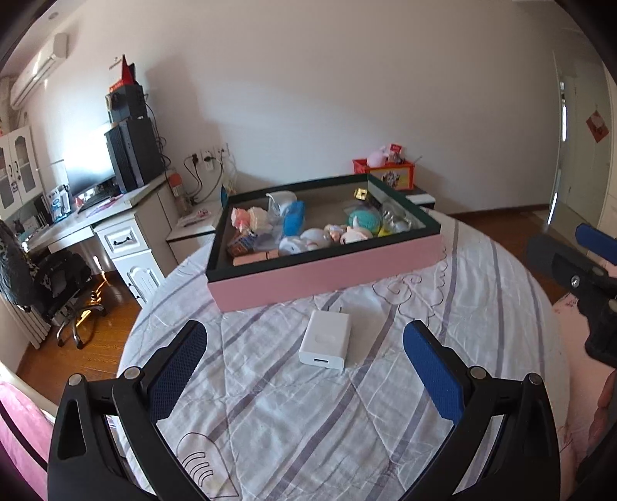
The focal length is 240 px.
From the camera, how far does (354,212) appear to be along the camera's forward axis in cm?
35.1

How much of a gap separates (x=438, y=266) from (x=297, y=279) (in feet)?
0.60

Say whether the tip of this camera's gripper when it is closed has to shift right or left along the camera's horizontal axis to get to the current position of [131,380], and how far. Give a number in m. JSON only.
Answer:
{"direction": "left", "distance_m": 0.058}

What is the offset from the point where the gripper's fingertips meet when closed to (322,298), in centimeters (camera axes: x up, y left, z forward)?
(-1.5, -2.3, 13.3)

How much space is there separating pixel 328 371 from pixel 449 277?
0.18 meters

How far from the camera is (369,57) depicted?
1.01 m

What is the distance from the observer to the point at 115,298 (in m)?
1.42

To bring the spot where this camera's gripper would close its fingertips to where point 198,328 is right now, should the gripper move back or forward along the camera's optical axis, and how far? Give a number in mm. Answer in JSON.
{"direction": "back", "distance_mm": 32}

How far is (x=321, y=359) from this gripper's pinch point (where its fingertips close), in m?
0.08

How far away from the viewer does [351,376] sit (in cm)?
17.9

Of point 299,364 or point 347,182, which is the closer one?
point 299,364

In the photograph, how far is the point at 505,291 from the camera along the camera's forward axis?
20.8 centimetres

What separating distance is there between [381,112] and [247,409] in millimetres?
1534

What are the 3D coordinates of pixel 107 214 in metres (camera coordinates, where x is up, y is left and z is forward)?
(0.180, 0.903, 0.811)

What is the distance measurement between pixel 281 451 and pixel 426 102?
1752mm

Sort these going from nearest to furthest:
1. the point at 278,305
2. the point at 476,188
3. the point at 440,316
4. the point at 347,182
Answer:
the point at 440,316
the point at 278,305
the point at 347,182
the point at 476,188

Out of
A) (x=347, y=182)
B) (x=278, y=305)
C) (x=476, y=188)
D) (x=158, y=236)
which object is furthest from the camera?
(x=476, y=188)

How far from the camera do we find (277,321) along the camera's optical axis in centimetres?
24.1

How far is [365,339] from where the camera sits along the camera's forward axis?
0.21 metres

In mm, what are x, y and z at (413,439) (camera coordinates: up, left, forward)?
(-136, -81, 119)

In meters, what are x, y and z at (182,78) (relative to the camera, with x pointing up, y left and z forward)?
(1.006, 0.689, 0.956)

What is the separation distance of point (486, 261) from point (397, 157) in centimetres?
125.2

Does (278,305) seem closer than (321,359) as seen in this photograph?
No

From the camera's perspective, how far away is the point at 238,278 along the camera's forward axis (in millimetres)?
240

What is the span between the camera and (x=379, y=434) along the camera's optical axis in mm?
130

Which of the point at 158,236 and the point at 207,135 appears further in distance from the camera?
the point at 207,135

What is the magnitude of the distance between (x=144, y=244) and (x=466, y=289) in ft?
3.80
